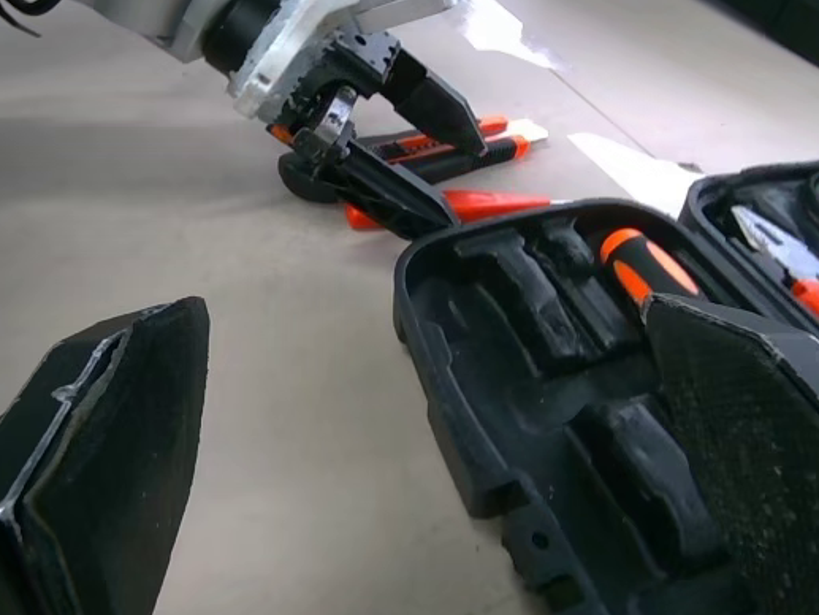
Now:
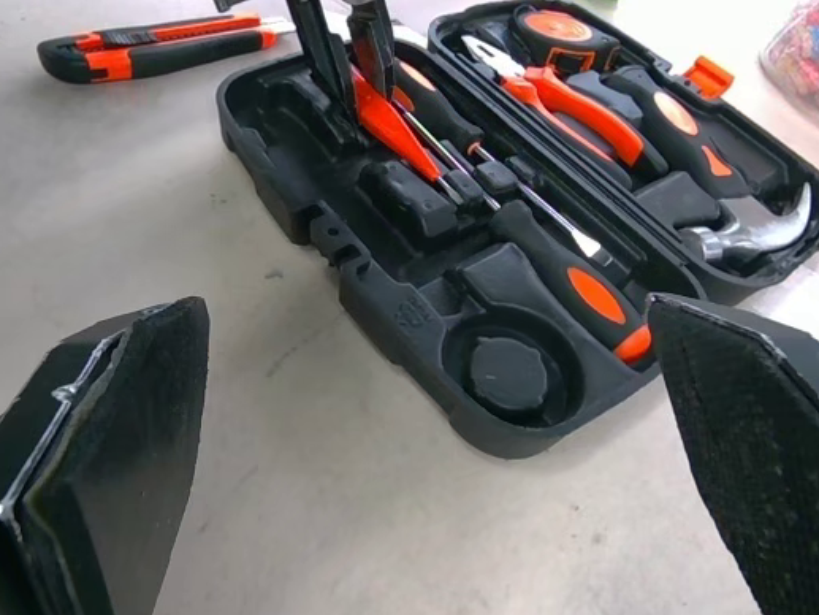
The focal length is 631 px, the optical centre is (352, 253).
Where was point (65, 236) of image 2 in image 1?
hidden
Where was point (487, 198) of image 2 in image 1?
hidden
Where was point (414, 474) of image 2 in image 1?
out of view
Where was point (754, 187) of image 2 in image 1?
out of view
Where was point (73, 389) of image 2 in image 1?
on the gripper
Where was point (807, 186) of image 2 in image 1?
out of view
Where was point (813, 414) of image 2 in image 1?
on the gripper
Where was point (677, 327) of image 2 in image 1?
on the gripper
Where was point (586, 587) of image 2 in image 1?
out of view
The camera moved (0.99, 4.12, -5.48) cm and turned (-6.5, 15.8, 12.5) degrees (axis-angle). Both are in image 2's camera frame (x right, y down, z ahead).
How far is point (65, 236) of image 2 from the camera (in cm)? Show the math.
Same point in image 1: hidden, so can't triangulate
Estimated depth: about 26.5 cm
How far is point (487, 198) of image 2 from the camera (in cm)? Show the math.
Same point in image 1: hidden, so can't triangulate
Estimated depth: about 27.7 cm
